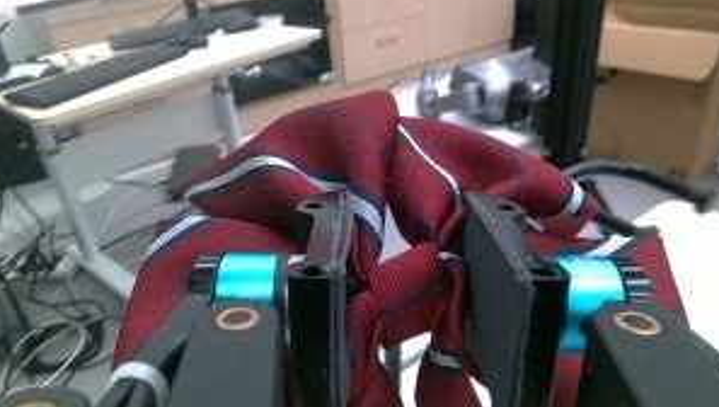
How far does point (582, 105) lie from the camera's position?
1305 millimetres

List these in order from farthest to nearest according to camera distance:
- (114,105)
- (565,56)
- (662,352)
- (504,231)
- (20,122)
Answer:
(20,122), (565,56), (114,105), (504,231), (662,352)

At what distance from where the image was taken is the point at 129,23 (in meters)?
2.068

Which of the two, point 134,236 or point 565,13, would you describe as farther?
point 134,236

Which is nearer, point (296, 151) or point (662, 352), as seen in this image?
point (662, 352)

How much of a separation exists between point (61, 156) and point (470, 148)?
5.203ft

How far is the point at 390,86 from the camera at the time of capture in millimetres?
3056

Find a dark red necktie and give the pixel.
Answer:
(376, 165)

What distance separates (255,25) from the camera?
64.37 inches

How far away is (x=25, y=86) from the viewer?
3.833 ft

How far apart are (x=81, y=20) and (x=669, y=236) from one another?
2099mm

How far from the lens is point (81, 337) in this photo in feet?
4.568

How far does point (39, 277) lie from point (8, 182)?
84.9cm

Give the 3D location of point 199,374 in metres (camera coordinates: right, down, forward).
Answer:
(-0.018, 0.019, 0.059)

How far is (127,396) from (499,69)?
7.958 ft

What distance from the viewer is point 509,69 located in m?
2.380

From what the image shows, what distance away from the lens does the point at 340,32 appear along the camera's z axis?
107.58 inches

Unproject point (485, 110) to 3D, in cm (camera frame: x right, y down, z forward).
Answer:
(55.2, -40.9, 231.7)
